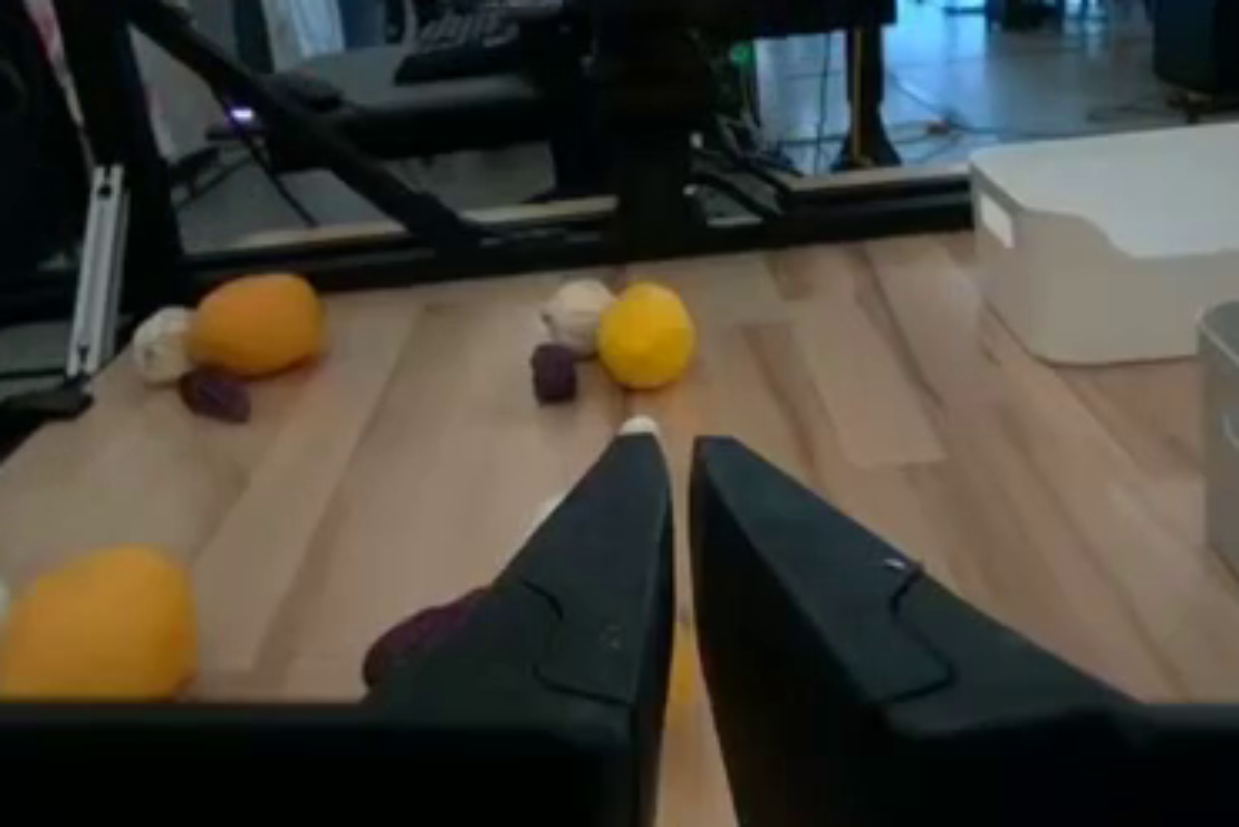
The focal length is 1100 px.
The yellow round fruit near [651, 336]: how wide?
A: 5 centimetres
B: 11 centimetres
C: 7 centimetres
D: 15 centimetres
A

